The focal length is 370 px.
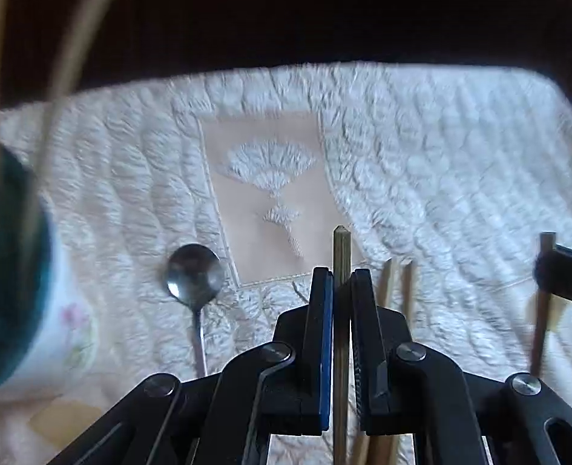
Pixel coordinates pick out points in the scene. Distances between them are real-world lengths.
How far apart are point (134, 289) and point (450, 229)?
266 mm

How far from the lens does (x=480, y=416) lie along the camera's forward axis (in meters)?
0.064

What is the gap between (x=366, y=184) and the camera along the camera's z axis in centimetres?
31.4

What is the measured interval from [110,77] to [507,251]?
921 mm

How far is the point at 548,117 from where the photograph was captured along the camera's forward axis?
384mm

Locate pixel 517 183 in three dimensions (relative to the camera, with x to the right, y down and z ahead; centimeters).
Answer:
(25.6, -5.1, 35.7)

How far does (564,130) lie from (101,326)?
1.809 feet

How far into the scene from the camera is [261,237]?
0.914ft

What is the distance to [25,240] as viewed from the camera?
137 millimetres

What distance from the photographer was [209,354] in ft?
0.769

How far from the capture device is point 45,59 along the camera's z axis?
2.242 ft

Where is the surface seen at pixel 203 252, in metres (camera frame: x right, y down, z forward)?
(-0.057, 0.014, 0.251)

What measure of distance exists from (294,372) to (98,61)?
925 millimetres

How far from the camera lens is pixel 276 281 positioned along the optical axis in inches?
10.48

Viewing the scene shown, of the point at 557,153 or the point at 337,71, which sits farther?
the point at 557,153

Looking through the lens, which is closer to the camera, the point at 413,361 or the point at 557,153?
the point at 413,361

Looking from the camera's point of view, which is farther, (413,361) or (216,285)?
(216,285)
